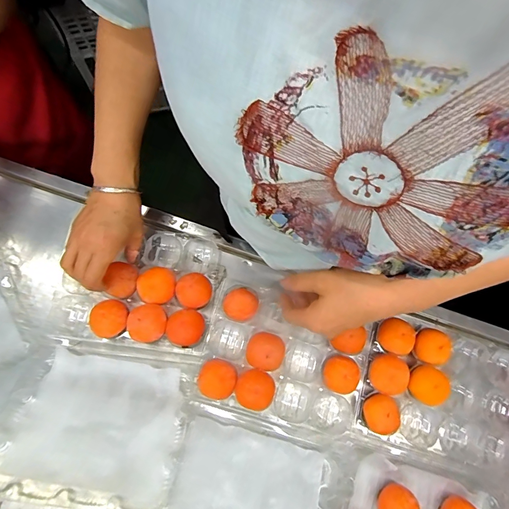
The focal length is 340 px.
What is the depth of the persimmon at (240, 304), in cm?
49.4
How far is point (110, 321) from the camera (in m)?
0.456
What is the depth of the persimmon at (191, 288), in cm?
49.1
